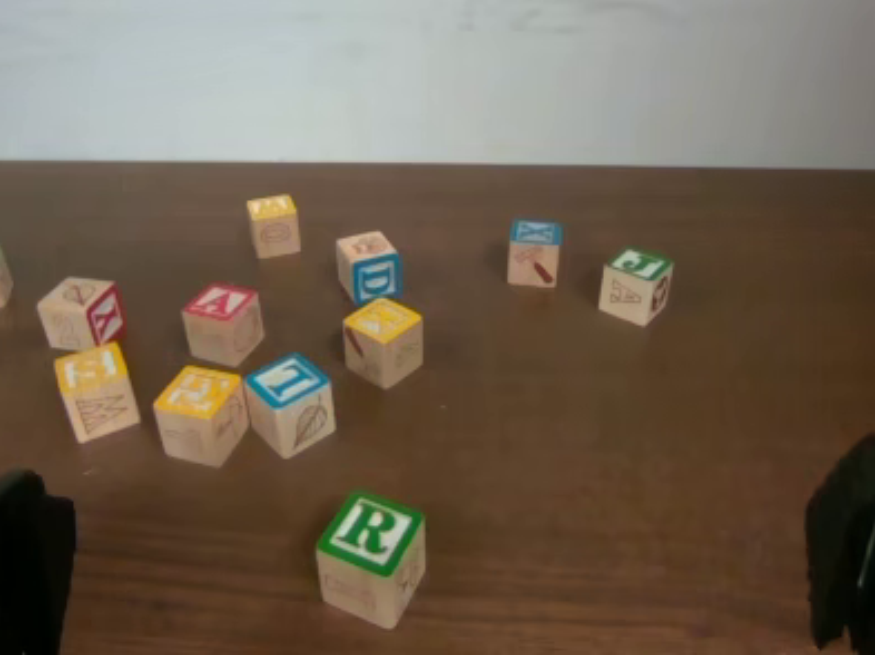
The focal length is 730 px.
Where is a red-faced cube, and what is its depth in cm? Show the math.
Location: (221, 313)
Endpoints: (185, 325), (261, 325)
Apparent span = 261 - 185 = 76 px
Real span: about 4.1 cm
Distance from the camera = focal length * real span / apparent span = 730 * 4.1 / 76 = 39.4 cm
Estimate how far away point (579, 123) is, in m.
0.604
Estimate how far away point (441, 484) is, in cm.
31.8
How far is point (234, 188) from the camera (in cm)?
60.0
